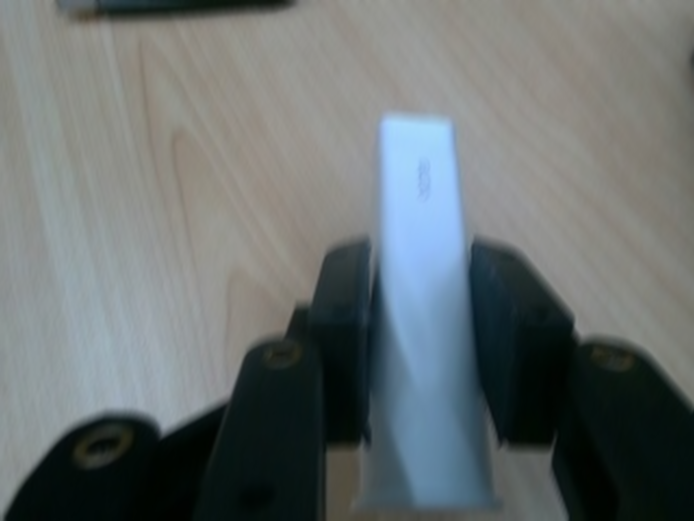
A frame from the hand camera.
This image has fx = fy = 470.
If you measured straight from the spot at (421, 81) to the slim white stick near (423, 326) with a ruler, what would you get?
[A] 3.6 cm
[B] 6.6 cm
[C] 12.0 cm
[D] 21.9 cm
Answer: C
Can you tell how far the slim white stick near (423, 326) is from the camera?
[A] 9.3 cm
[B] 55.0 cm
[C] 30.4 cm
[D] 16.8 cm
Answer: A
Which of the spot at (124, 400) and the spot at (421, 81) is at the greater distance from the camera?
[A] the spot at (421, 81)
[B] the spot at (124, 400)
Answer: A
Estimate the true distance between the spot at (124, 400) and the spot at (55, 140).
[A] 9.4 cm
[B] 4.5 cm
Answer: A
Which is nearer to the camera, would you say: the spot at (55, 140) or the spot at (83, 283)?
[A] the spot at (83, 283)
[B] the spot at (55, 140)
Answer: A
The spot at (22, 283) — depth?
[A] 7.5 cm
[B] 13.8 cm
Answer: B
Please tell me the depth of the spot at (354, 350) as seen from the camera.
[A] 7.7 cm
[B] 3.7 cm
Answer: A
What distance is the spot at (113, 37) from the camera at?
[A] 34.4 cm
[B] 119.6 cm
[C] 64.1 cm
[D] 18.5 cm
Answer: D
